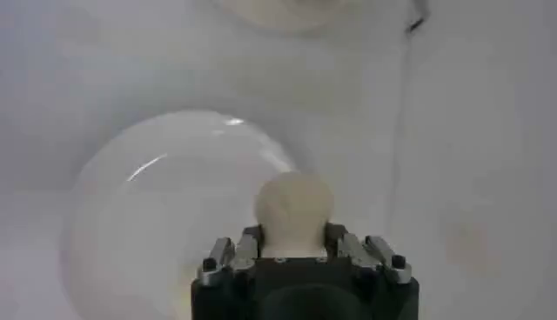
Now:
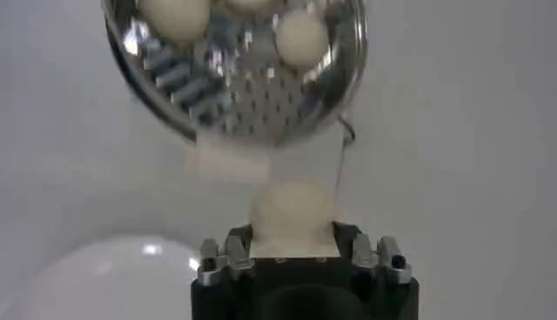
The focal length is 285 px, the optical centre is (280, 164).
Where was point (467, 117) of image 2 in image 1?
out of view
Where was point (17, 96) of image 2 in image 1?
out of view
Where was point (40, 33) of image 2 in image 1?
out of view
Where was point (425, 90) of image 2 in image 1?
out of view
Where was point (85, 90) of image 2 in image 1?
out of view
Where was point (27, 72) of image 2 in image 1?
out of view
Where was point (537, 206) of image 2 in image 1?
out of view
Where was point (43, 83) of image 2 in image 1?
out of view
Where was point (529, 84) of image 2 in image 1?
out of view
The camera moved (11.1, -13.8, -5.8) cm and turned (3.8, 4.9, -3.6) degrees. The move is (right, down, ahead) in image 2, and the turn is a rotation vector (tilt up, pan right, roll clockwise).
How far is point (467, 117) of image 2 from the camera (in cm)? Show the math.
Same point in image 1: out of view, so can't triangulate
Depth by eye ~ 66.0 cm
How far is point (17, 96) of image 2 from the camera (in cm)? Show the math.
Same point in image 1: out of view, so can't triangulate
Depth by eye ~ 37.9 cm
